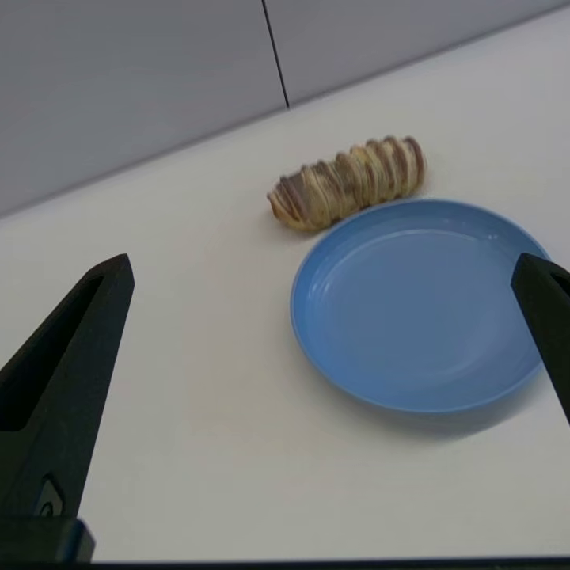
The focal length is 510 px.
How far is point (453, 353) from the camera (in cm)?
37.4
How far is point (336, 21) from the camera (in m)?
0.573
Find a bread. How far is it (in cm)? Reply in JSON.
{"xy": [347, 183], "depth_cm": 46.7}
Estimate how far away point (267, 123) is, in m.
0.624
